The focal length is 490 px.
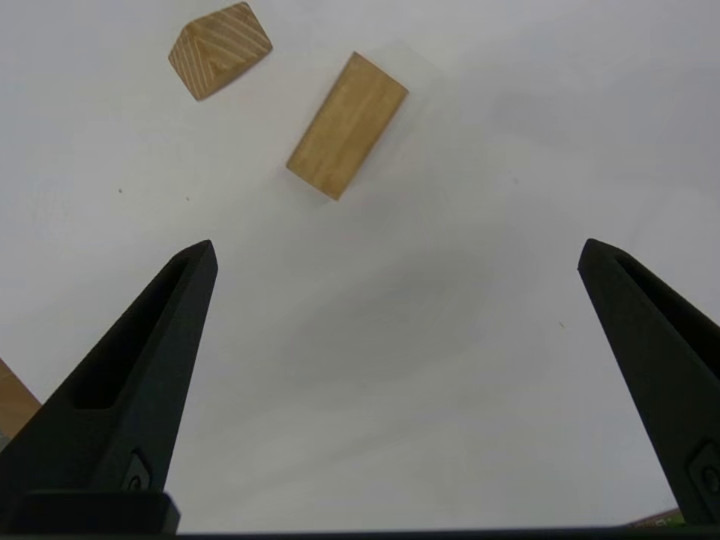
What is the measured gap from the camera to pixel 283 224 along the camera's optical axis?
0.268 m

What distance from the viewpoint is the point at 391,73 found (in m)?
0.238

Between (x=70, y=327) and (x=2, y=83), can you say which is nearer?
(x=2, y=83)

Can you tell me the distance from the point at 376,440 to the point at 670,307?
0.809ft

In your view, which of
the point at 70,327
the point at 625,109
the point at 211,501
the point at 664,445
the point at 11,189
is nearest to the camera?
the point at 664,445

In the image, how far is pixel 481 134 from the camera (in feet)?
0.803

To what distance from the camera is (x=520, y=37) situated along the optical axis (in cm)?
22.9

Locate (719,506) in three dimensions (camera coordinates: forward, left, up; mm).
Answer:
(74, -57, -37)

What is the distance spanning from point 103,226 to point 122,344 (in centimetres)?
21.6

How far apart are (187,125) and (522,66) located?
0.171m

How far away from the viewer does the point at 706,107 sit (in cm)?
23.2

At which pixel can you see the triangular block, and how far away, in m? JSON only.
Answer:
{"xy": [220, 49], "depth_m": 0.223}

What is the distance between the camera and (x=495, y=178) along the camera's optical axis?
0.251 m

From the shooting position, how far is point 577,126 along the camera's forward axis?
240 millimetres

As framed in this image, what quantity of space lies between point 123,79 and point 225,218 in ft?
0.281

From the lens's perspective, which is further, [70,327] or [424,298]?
[70,327]

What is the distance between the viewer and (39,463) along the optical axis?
0.066 m

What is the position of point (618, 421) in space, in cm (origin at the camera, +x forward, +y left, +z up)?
(29.6, -16.1, -9.4)

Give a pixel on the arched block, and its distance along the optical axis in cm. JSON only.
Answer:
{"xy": [347, 125], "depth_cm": 21.8}
